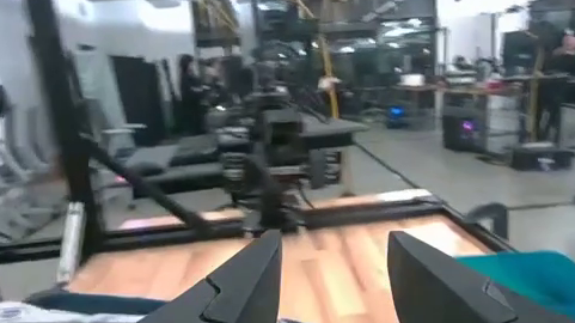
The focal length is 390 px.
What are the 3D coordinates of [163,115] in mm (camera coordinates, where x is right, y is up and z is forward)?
(-1536, 565, 4933)

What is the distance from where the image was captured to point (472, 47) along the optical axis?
5234mm

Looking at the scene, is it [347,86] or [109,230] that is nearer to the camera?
[109,230]

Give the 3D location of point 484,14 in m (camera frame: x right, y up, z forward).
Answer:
(2.632, 1.949, 5.133)

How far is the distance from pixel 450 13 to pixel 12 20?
5.071 meters

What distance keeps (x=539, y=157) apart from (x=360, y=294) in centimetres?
404.2

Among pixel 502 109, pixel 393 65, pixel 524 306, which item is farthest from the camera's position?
pixel 393 65

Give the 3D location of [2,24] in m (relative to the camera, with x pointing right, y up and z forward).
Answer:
(-2.645, 1.271, 3.787)

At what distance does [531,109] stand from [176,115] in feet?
13.212

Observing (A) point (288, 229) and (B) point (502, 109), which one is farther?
(B) point (502, 109)

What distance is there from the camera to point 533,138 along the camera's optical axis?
4.016 meters

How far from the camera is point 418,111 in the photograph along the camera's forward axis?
5.619 m

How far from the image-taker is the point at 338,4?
5391 mm

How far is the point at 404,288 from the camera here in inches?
3.55

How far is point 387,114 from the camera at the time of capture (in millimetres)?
5676

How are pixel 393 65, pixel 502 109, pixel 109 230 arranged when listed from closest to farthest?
pixel 109 230 < pixel 502 109 < pixel 393 65

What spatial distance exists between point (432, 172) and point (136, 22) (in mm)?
3858

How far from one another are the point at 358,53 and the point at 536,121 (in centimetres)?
250.5

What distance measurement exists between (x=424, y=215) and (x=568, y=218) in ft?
8.708

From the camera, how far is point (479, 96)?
4748 mm

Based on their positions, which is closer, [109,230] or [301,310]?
[301,310]

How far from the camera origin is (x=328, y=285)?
580 mm

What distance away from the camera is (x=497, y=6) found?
16.595 feet
